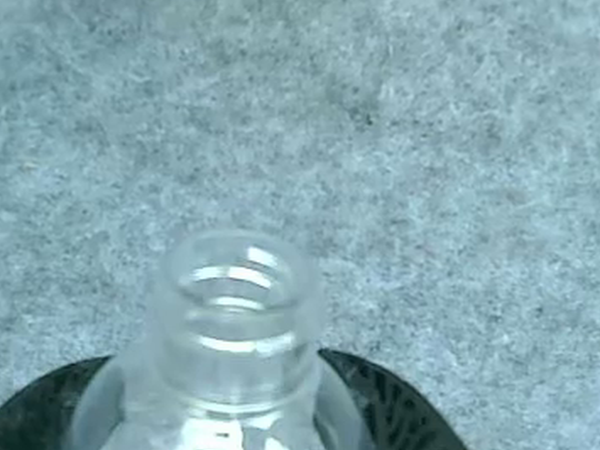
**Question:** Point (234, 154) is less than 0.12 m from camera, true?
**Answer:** No.

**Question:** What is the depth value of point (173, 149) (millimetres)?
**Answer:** Roughly 164 mm.

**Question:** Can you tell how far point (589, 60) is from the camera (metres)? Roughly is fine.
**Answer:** Roughly 0.17 m.

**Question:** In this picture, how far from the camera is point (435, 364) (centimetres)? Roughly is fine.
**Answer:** Roughly 18 cm.

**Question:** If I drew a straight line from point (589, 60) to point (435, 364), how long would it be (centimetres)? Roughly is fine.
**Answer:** Roughly 8 cm.

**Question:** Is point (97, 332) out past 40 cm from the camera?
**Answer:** No.

